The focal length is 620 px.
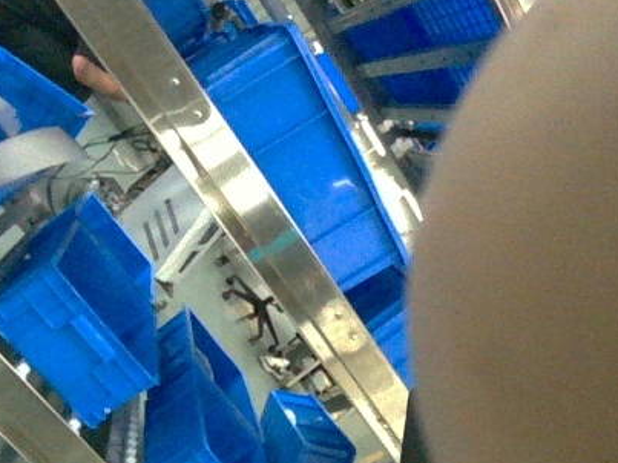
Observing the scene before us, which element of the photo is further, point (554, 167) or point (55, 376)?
point (55, 376)

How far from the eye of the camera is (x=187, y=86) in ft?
2.823

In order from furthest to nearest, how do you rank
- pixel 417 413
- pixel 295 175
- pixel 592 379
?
pixel 295 175
pixel 417 413
pixel 592 379

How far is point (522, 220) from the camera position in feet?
0.177

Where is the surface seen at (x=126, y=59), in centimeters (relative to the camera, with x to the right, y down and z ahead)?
(-25.3, -23.9, 87.3)

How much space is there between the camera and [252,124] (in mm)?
890

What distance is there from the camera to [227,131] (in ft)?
2.768

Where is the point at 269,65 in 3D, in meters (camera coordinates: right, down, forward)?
(-0.055, -0.231, 0.877)

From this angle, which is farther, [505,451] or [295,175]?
[295,175]

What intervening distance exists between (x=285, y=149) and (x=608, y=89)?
0.858 meters

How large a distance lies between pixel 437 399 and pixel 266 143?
849mm

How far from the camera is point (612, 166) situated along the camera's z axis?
49 millimetres

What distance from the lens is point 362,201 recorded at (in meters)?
0.925

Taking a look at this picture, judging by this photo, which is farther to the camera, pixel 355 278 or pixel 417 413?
pixel 355 278

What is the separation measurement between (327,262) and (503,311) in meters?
0.889

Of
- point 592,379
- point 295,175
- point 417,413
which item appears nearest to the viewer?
point 592,379

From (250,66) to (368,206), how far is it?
260 mm

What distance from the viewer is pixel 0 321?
990mm

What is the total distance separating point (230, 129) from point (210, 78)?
0.091 m

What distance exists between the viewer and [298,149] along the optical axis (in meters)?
0.902

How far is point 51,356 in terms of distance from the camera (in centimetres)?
99.3

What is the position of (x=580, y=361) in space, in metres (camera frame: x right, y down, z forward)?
(0.021, 0.010, 0.048)

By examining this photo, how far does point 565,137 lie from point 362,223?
882mm
